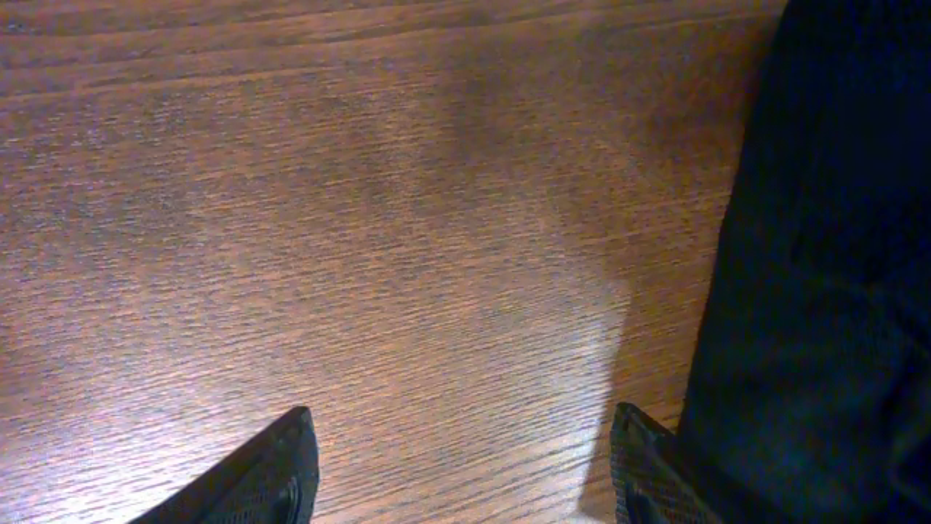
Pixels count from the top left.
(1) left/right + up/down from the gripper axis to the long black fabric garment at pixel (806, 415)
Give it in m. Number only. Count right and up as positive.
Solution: (0.125, -0.053)
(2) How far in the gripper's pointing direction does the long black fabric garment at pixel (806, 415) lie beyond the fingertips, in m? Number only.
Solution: 0.058
